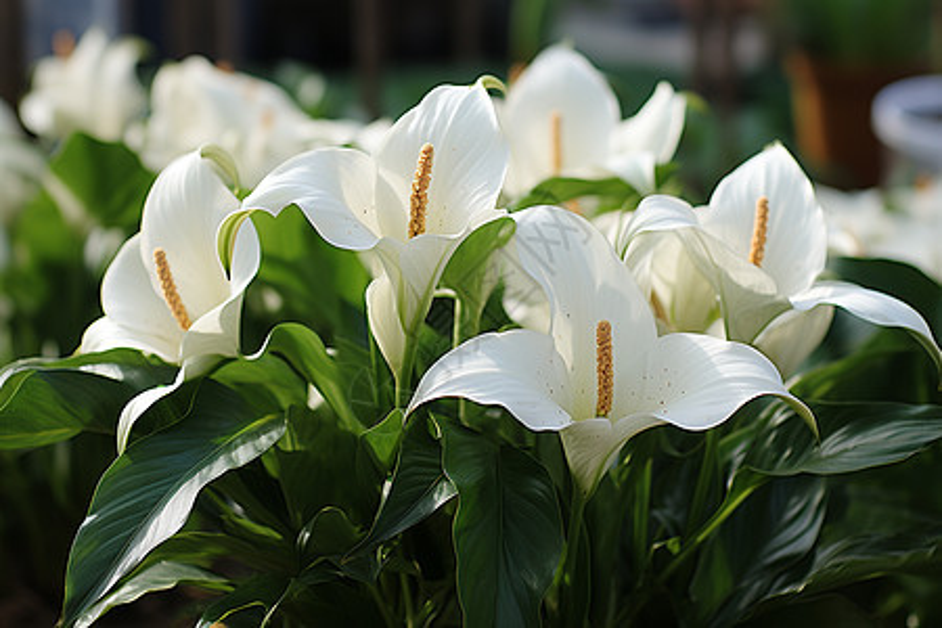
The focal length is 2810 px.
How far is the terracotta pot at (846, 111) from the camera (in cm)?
481.5
